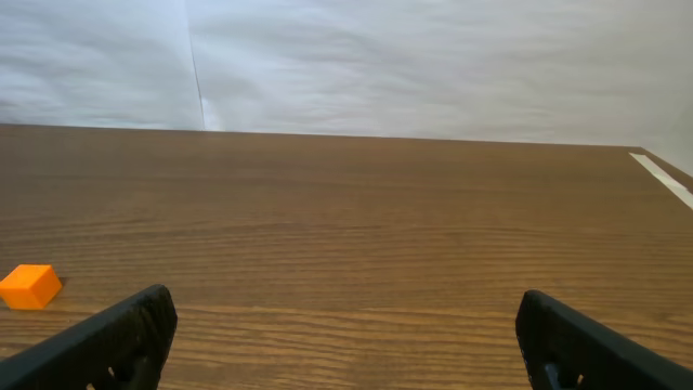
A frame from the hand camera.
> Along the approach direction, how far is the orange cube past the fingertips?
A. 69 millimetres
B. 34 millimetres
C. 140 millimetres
C.
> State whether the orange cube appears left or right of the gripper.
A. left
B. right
A.
